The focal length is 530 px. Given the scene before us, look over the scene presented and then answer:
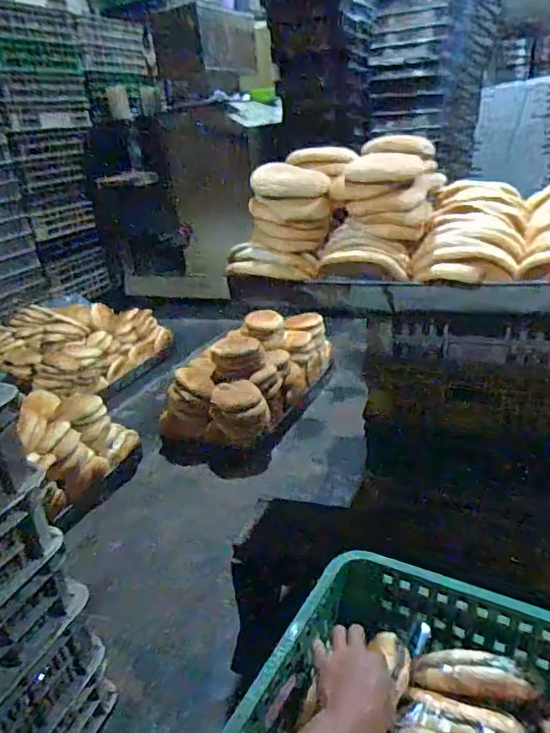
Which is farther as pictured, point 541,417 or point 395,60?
point 395,60

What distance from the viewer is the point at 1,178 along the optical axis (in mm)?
2282

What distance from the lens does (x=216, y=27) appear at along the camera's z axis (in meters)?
2.402

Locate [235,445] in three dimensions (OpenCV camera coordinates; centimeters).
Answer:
(-12.4, 25.0, 164.1)

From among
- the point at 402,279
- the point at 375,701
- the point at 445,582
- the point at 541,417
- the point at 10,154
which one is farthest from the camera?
the point at 10,154

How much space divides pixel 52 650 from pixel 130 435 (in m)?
0.867

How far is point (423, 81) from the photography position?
2.526m

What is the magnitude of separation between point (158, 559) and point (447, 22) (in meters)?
2.488

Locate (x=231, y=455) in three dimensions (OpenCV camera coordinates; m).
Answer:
(-0.138, 0.280, 1.637)

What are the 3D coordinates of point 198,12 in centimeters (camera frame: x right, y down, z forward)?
(-33.0, -149.9, 230.5)

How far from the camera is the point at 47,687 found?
809mm

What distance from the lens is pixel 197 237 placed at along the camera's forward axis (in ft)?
9.367

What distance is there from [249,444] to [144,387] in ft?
2.954

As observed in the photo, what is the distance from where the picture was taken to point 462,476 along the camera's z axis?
1.023 meters

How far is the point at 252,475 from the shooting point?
1.625m

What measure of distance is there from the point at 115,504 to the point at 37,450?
28.8 cm

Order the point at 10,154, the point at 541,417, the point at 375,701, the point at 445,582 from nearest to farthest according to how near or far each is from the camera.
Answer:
the point at 375,701 → the point at 445,582 → the point at 541,417 → the point at 10,154

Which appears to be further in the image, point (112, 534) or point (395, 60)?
point (395, 60)

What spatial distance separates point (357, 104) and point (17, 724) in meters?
2.617

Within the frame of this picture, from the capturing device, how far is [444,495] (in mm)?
1033

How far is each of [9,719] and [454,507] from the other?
832 millimetres

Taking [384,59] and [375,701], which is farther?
[384,59]

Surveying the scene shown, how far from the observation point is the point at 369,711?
0.536 m
